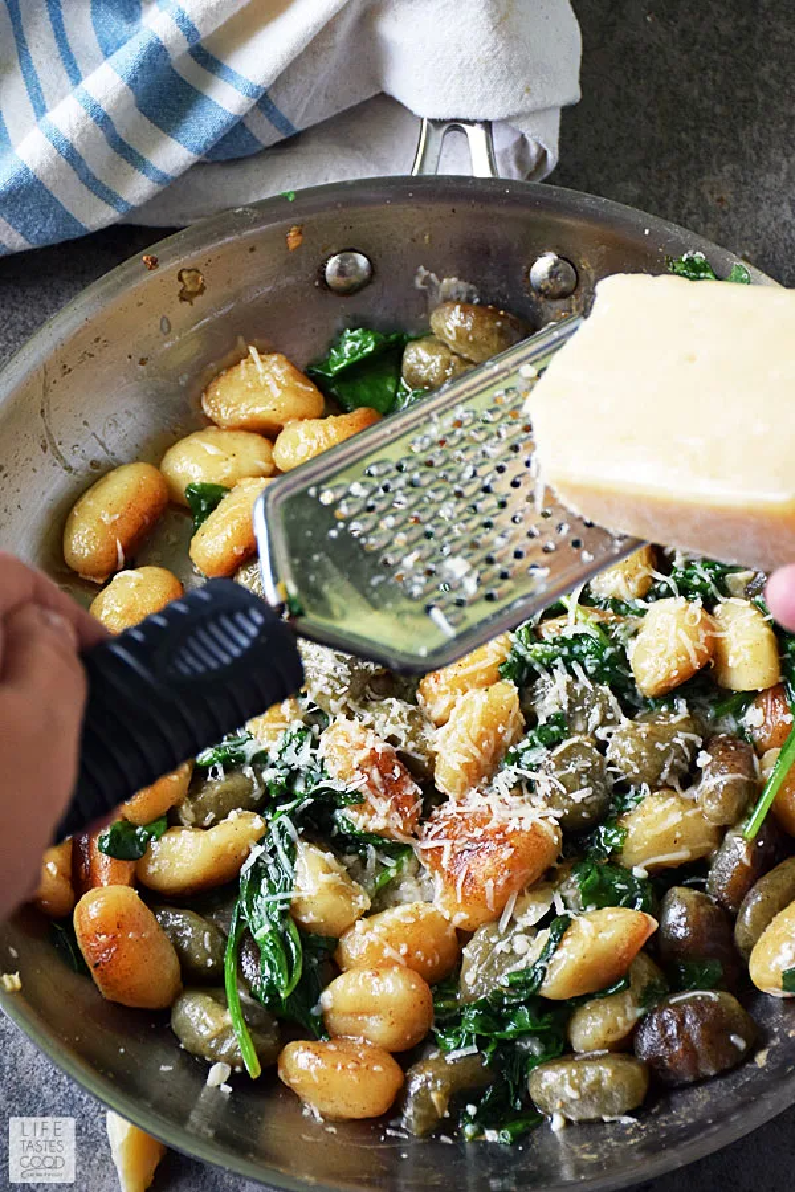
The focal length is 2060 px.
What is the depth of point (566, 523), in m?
0.533
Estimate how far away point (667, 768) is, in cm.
63.1
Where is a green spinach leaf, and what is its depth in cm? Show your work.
Location: (569, 654)
Endpoints: (509, 653), (627, 661)
Apparent size = √((627 - 509)² + (661 - 653)²) = 118 px
True size ≈ 3.8 cm
Distance from the camera = focal length × true size / apparent size = 2060 × 3.8 / 118 = 66.3 cm
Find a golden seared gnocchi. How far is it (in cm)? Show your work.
Location: (485, 857)
Endpoints: (436, 885), (553, 820)
Apparent size = √((553 - 436)² + (885 - 820)²) = 134 px
True size ≈ 4.0 cm
Distance from the camera = focal length × true size / apparent size = 2060 × 4.0 / 134 = 61.5 cm
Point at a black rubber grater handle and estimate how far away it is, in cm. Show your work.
Location: (176, 692)
Endpoints: (57, 835), (269, 609)
Apparent size = √((269 - 57)² + (835 - 609)²) = 310 px
True size ≈ 6.9 cm
Distance from the camera = focal length × true size / apparent size = 2060 × 6.9 / 310 = 45.9 cm
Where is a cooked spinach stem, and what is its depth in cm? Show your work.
Location: (235, 996)
Endpoints: (237, 899), (253, 1080)
Apparent size = √((253 - 237)² + (1080 - 899)²) = 182 px
True size ≈ 5.3 cm
Distance from the camera = focal length × true size / apparent size = 2060 × 5.3 / 182 = 60.0 cm
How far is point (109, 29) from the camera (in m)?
0.731
